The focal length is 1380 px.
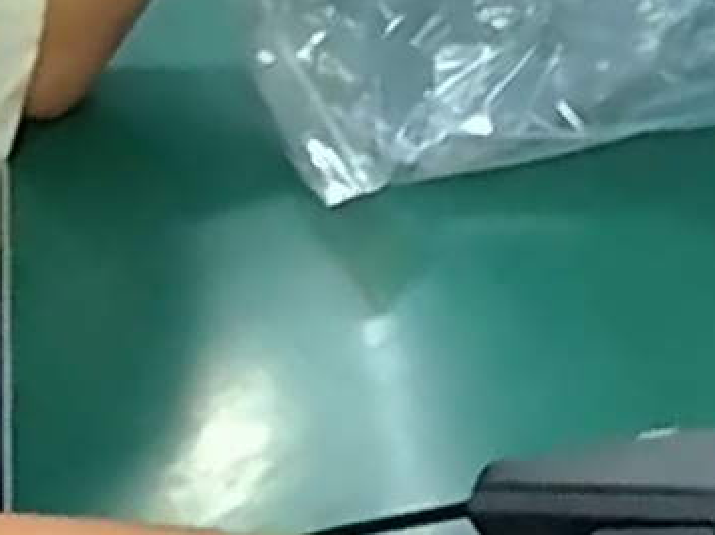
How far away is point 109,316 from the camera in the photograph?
2.049ft

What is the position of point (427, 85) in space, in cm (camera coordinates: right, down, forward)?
(2.6, -6.7, 50.2)

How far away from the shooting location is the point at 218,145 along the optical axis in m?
0.59

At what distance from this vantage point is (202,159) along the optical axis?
594 mm

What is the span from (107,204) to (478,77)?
0.18 meters

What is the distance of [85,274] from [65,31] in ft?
0.46

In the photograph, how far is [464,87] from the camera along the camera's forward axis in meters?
0.50

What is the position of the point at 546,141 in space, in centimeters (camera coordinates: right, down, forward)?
(6.8, -4.6, 49.6)

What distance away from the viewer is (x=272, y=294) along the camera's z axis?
1.774 feet

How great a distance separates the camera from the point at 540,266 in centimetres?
52.3

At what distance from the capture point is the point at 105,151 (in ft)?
1.87

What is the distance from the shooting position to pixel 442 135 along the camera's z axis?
49.3 cm

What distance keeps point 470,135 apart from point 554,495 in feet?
0.78

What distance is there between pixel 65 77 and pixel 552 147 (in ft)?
0.61

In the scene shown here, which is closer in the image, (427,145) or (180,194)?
(427,145)

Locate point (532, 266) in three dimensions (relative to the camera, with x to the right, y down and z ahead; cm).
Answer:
(6.7, 0.0, 52.2)

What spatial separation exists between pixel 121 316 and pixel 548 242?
0.700 ft

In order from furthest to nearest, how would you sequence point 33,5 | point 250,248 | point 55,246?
1. point 55,246
2. point 250,248
3. point 33,5

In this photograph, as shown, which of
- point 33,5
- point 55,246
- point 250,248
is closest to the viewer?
point 33,5

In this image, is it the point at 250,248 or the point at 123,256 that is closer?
the point at 250,248

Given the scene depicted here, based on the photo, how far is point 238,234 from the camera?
1.754 feet

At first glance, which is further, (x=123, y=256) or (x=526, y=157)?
(x=123, y=256)

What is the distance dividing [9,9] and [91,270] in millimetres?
155
